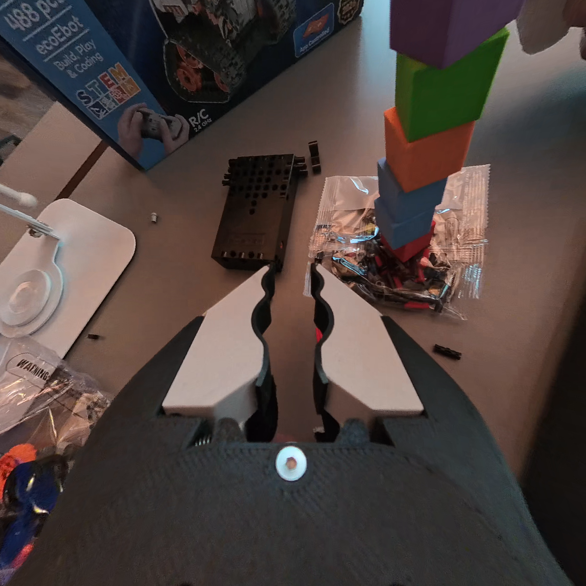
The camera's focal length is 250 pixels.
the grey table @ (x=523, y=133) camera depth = 20.2 centimeters
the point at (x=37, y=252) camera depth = 28.1 centimeters
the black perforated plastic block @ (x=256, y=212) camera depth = 20.9 centimeters
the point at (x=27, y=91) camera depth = 199.0 centimeters
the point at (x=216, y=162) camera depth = 27.1 centimeters
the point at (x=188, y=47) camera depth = 22.2 centimeters
